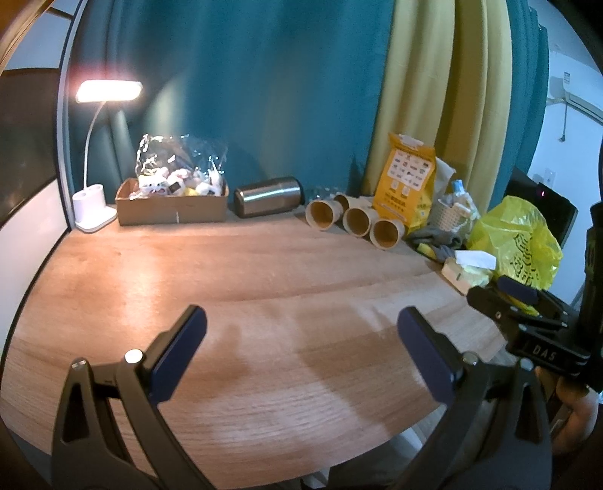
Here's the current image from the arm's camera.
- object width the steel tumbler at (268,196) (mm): 82
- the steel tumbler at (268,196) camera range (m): 0.524
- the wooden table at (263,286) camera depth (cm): 35.0
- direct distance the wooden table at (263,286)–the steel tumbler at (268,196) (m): 0.248
